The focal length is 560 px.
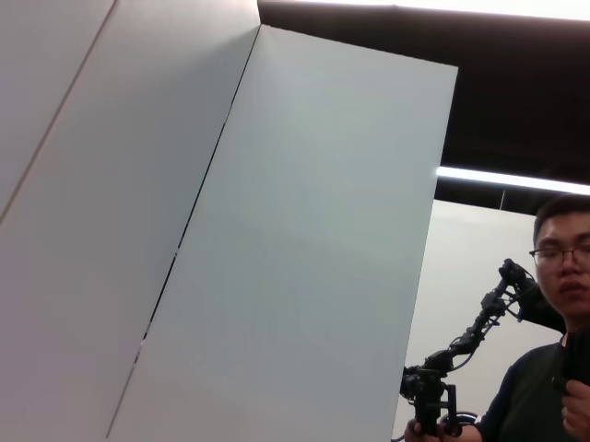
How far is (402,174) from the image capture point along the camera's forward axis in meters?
0.97

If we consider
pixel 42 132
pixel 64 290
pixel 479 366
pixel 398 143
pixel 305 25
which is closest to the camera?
pixel 42 132

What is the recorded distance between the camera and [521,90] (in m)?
3.45

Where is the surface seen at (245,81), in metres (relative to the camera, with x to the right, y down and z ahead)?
(-0.081, -0.268, 1.062)

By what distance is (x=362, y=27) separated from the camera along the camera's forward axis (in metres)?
3.42

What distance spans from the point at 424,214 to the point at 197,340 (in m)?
0.43

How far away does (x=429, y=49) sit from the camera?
3.40 meters

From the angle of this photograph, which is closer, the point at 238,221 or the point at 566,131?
the point at 238,221

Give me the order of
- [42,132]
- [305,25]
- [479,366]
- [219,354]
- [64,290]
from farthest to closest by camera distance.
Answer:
[305,25] > [479,366] > [219,354] > [64,290] > [42,132]

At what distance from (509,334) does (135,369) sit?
238.1cm

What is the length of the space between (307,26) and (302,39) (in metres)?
2.63

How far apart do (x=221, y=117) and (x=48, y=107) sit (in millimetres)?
470

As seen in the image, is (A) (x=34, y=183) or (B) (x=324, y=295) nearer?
(A) (x=34, y=183)

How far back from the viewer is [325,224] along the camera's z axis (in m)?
0.95

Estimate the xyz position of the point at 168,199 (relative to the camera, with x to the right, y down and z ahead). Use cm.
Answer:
(-18.5, -3.6, 86.3)

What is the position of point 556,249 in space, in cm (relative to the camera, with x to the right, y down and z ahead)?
(49.7, 4.9, 105.2)

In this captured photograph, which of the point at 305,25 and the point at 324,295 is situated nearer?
the point at 324,295

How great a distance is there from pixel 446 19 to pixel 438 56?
290 millimetres

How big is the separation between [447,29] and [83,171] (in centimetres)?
301.9

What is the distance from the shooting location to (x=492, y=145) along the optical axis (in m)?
3.96

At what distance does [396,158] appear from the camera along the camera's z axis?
98.7cm

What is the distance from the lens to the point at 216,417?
0.84m

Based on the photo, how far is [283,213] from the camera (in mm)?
958
